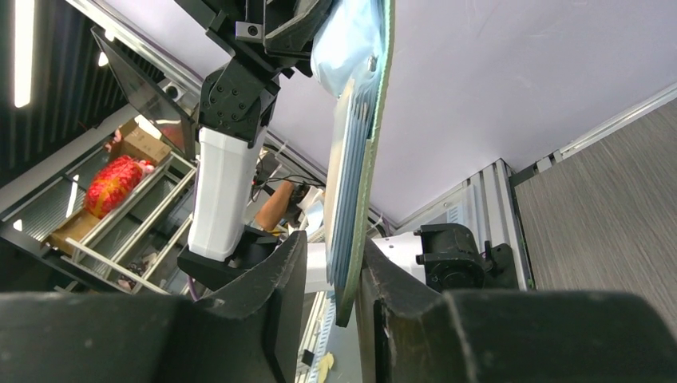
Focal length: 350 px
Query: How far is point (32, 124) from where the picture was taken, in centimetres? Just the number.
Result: 304.2
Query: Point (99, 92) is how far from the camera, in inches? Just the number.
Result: 142.2
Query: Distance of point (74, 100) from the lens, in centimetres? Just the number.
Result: 335.1
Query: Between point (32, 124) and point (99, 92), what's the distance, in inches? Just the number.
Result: 29.9
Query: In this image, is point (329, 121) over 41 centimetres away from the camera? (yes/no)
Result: Yes.
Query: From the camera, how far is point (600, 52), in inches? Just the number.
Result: 19.9
